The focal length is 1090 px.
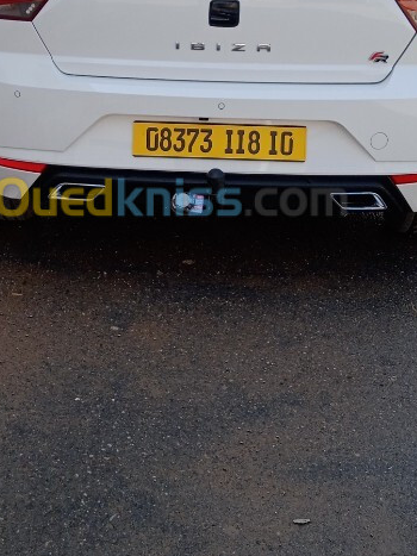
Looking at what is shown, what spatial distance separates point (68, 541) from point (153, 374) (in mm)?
907

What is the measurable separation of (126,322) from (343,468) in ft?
3.65

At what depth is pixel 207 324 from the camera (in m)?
3.92

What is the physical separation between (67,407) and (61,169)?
954mm

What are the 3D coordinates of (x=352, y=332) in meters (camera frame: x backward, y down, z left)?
(-3.92, 0.19, -0.51)

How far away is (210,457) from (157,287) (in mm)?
1195

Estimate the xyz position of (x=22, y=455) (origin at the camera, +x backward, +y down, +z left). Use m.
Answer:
(-3.08, 0.50, 0.52)

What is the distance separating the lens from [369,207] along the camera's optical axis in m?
4.01

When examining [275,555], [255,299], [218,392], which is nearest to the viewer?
[275,555]

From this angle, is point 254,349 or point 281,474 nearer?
point 281,474

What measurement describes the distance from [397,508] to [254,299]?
1.36 m

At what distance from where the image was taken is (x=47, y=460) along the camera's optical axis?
10.1 ft

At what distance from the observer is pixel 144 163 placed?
12.5ft

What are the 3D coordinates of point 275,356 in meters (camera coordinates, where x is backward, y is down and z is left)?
(-3.72, 0.26, -0.23)

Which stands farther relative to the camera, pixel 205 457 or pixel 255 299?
pixel 255 299

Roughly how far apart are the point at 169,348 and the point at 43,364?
437mm

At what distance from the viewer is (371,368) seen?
3680 mm

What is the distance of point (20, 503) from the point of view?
2872 millimetres

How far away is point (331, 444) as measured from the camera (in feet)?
10.6

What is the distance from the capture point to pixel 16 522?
9.18 feet

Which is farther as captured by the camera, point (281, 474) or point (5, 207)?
point (5, 207)

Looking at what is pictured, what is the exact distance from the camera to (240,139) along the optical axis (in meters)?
3.79

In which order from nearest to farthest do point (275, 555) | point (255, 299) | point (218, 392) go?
point (275, 555), point (218, 392), point (255, 299)
